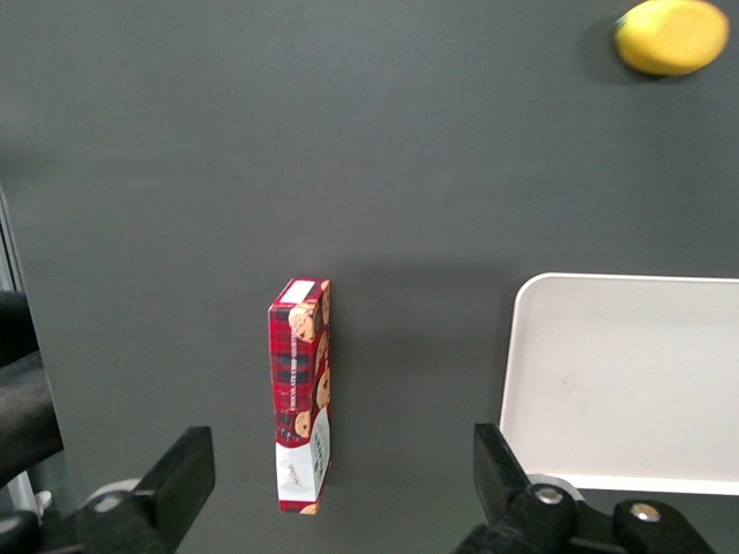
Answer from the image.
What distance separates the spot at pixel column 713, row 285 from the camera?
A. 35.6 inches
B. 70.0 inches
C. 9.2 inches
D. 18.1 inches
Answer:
D
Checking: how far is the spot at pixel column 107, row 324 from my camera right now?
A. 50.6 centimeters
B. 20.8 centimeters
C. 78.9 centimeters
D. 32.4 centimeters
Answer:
A
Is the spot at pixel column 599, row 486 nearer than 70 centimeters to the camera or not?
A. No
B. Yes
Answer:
B
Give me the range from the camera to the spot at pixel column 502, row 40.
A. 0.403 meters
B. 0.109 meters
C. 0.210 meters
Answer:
A
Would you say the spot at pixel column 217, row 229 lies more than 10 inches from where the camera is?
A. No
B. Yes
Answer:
B
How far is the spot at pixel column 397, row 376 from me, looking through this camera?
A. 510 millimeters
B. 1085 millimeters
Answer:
A
